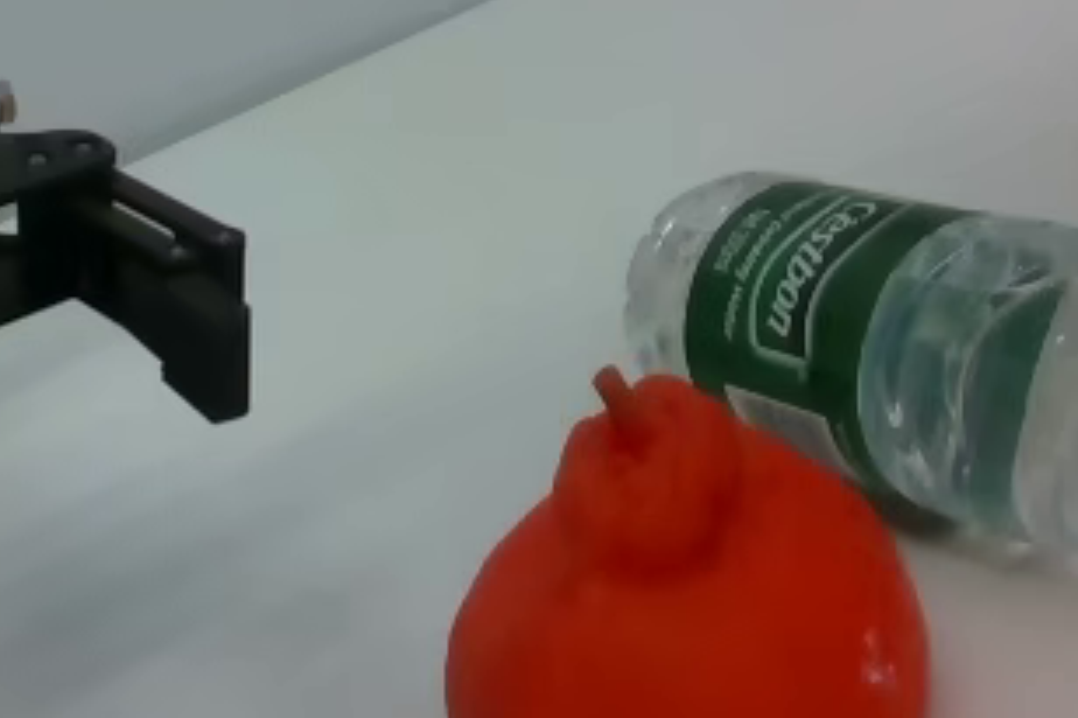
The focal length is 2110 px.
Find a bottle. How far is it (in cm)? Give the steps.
Location: (1030, 380)
Edges: (968, 522), (1021, 219)
Apparent size = √((1021 − 968)² + (522 − 219)²) = 308 px
Actual size ≈ 5.8 cm
Distance from the camera = focal length × actual size ÷ apparent size = 2110 × 5.8 ÷ 308 = 39.7 cm
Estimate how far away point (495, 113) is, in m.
0.787
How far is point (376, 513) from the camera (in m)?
0.526
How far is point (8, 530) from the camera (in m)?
0.597
